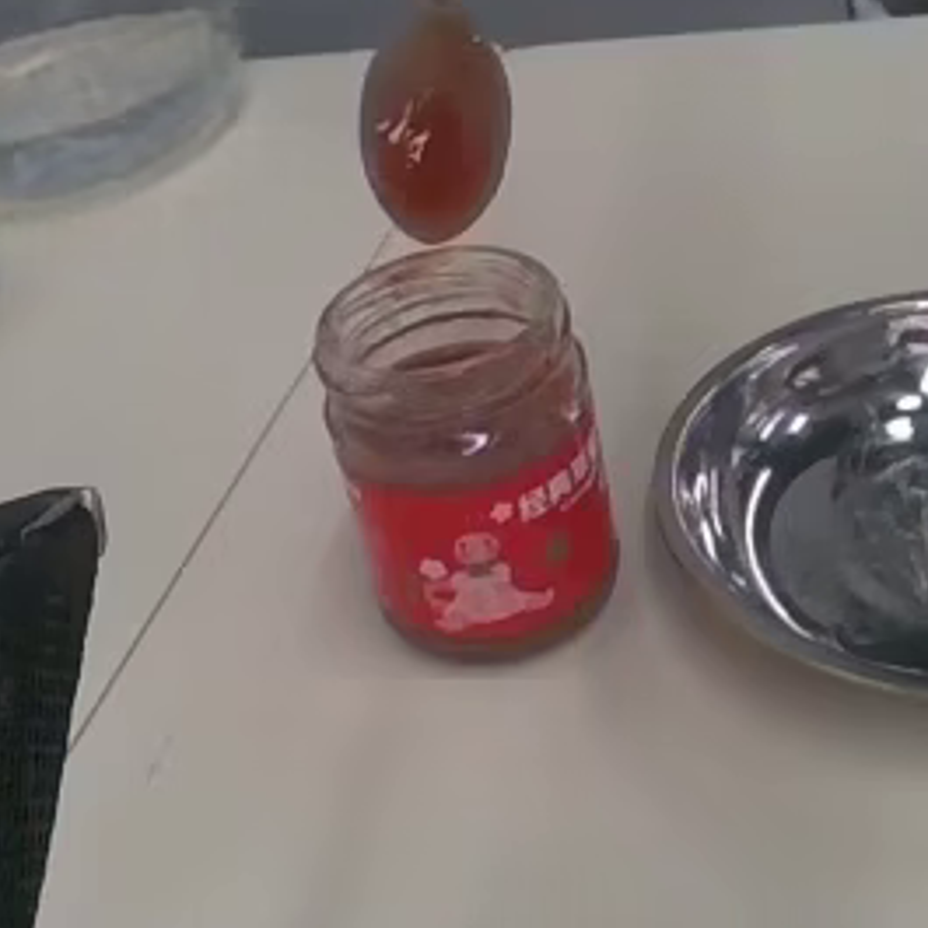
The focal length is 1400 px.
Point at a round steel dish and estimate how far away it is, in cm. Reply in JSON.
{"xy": [863, 478], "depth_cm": 33.0}
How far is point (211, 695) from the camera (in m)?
0.33
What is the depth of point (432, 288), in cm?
29.2
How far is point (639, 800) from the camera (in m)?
0.28
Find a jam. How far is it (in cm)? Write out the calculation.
Pixel: (418, 442)
Edge pixels: (345, 478), (593, 430)
Span in the image = sqrt((593 - 345)**2 + (478 - 430)**2) = 253 px
Physical span ~ 5.3 cm
Distance = focal length * physical span / span in the image = 1400 * 5.3 / 253 = 29.3 cm
